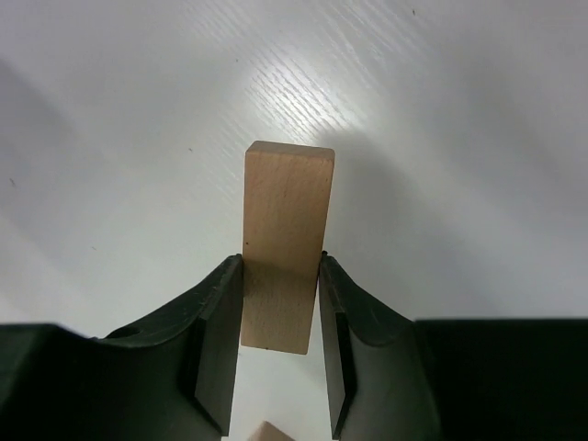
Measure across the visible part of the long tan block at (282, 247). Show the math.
True size ~ 2.9 cm
Edges: (243, 243), (321, 252)
Size in the image = sqrt((321 - 243)**2 + (252 - 243)**2) = 79 px
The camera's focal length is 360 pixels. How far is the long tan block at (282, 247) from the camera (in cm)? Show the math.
Depth = focal length * true size / size in the image = 360 * 2.9 / 79 = 13.2 cm
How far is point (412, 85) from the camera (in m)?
0.185
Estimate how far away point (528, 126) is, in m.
0.179
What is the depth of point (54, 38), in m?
0.219
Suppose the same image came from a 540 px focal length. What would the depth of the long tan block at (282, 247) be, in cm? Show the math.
Depth = focal length * true size / size in the image = 540 * 2.9 / 79 = 19.8 cm
